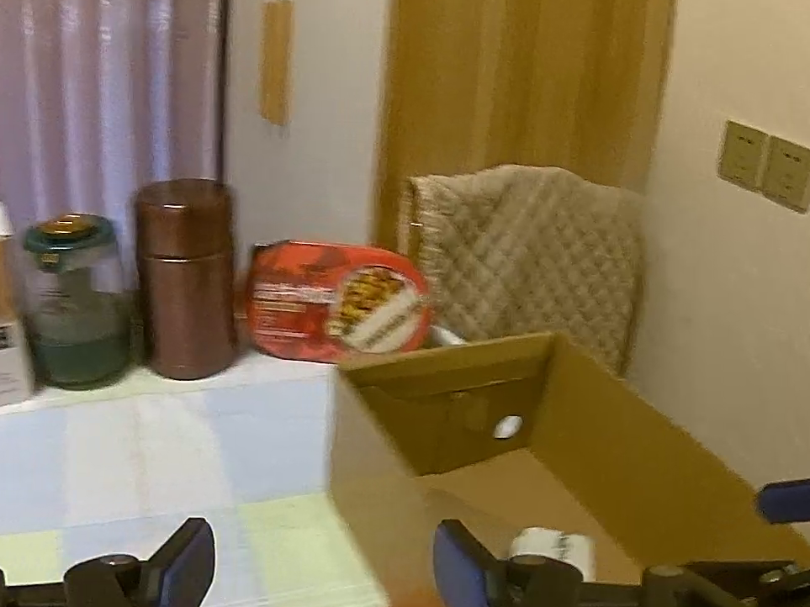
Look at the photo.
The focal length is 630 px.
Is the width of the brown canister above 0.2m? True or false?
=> false
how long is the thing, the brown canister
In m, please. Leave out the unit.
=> 0.206
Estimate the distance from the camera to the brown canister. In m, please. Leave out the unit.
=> 0.579
